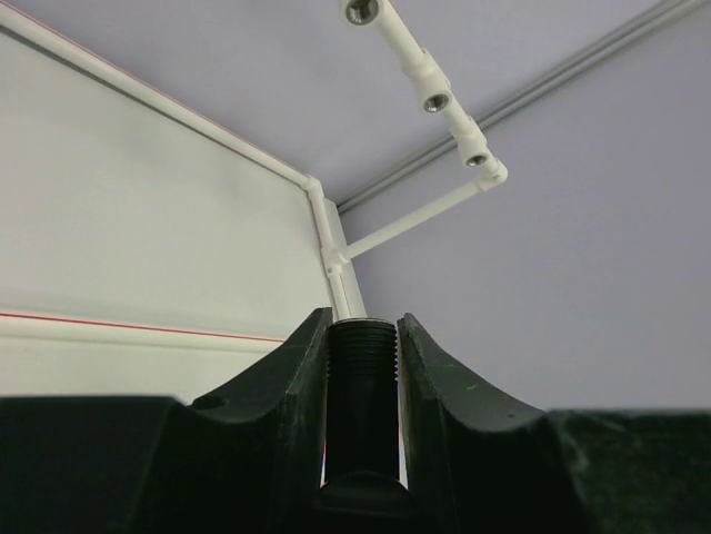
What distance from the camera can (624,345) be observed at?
0.727 m

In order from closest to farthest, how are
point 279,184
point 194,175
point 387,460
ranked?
point 387,460 → point 194,175 → point 279,184

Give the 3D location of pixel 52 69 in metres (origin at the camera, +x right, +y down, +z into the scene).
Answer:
(-0.391, -0.251, 0.544)

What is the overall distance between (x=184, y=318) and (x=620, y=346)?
69.2 cm

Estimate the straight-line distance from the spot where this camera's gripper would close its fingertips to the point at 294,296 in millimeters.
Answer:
630

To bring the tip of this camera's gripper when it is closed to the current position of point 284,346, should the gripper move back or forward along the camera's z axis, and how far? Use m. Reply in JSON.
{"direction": "back", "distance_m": 0.040}

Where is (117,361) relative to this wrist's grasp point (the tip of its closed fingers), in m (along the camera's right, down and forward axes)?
(-0.260, 0.080, 0.307)

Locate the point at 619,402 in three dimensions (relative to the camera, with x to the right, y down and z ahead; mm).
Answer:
(430, 223, 715)

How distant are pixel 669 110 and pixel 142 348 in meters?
0.916

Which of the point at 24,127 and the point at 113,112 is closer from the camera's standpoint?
the point at 24,127

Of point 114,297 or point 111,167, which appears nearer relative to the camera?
point 114,297

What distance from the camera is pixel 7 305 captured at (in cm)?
39.5

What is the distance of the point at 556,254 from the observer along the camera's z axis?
81.7 cm

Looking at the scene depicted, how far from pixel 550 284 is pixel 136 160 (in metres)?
0.724

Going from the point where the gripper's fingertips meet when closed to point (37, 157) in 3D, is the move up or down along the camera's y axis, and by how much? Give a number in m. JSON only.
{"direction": "up", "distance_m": 0.142}

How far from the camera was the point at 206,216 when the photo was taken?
0.664 metres

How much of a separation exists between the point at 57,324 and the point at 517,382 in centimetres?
72.3

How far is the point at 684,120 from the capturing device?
745mm

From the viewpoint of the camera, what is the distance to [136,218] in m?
0.555

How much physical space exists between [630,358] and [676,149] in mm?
370

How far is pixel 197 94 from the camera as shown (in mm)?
706

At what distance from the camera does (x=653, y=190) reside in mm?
750

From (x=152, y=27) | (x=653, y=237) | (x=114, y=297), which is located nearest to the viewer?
(x=114, y=297)

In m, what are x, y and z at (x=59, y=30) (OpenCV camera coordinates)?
(-0.393, -0.308, 0.559)

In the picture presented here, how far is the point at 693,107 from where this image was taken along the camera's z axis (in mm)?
742

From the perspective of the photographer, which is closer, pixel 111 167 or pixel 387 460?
pixel 387 460

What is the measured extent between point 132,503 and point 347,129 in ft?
2.943
